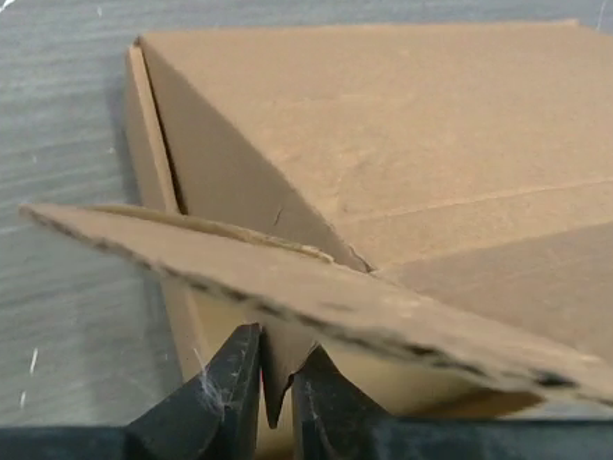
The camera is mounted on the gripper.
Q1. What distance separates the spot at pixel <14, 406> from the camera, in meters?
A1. roughly 0.227m

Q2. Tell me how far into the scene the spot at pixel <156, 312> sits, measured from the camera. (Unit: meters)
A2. roughly 0.261m

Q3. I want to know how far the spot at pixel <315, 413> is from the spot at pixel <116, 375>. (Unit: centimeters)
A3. roughly 18.8cm

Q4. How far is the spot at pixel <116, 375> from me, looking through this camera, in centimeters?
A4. roughly 24.7cm

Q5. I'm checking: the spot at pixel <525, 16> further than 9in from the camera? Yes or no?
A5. yes

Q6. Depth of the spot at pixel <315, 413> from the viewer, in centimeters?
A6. roughly 8.6cm

